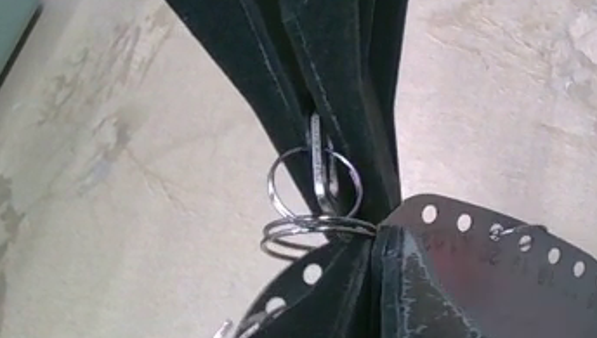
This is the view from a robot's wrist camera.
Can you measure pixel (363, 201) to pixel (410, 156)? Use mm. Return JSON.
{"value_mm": 178}

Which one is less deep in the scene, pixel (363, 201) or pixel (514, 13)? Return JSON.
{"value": "pixel (363, 201)"}

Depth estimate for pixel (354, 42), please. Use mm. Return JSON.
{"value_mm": 135}

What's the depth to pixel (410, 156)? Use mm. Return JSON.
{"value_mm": 328}

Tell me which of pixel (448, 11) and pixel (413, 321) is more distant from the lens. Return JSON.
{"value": "pixel (448, 11)"}

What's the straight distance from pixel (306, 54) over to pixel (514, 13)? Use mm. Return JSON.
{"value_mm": 243}

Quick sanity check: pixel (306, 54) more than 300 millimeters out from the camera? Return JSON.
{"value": false}

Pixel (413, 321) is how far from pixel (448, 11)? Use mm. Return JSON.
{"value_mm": 290}

